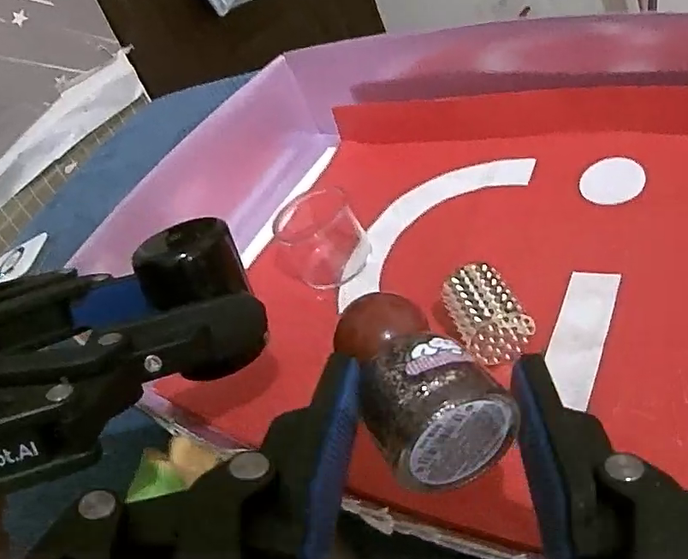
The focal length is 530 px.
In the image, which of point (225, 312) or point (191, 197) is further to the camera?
point (191, 197)

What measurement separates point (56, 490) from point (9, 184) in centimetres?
64.4

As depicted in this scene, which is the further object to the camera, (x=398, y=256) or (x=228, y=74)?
(x=228, y=74)

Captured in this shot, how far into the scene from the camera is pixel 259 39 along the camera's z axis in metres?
1.109

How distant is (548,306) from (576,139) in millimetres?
107

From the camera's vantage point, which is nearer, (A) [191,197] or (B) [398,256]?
(B) [398,256]

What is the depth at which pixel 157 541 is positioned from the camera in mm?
71

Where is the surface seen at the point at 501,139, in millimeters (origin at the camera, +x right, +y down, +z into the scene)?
(86, -77, 274)

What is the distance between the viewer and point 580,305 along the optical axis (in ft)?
0.615

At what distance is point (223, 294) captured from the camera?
0.528ft

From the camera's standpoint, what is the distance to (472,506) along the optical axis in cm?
15.2

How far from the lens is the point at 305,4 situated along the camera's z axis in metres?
1.207

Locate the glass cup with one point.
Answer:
(323,246)

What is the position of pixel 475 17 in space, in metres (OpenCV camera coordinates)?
(0.351, -0.736, 1.310)

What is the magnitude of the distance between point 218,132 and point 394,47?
116 mm

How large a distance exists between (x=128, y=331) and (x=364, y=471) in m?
0.092

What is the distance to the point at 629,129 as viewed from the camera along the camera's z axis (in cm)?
22.8

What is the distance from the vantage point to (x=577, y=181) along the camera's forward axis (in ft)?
0.761

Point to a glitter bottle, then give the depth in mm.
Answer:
[433,395], 104 mm
